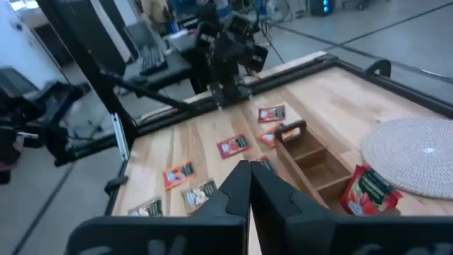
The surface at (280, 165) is 0.000 m above the table.
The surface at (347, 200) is 0.029 m above the table.
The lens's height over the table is 0.354 m.
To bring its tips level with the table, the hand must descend 0.277 m.
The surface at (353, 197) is 0.041 m above the table.
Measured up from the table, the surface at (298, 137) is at 0.034 m.
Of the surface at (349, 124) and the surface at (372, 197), the surface at (372, 197) is higher.
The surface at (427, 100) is 0.018 m above the table.
